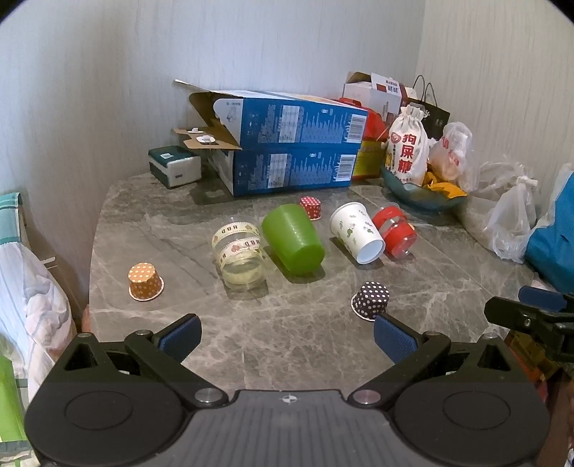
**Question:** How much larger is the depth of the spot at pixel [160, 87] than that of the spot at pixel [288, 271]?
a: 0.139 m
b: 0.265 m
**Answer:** a

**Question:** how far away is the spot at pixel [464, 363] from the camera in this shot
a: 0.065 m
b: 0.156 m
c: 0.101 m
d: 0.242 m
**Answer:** a

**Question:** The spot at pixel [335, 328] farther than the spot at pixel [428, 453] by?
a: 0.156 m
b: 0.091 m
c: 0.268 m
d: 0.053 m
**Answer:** c

